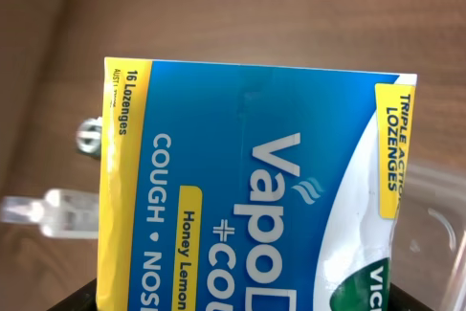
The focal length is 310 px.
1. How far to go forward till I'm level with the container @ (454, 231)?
11.7 cm.
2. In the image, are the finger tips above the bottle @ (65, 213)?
No.
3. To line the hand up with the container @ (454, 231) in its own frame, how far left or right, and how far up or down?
15.1 cm right; 6.3 cm down.
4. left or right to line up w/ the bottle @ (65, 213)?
Left.
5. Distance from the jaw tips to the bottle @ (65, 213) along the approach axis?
25.8 cm.
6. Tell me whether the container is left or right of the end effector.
Right.
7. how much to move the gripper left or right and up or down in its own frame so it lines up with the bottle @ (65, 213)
23.3 cm left; 13.9 cm down.
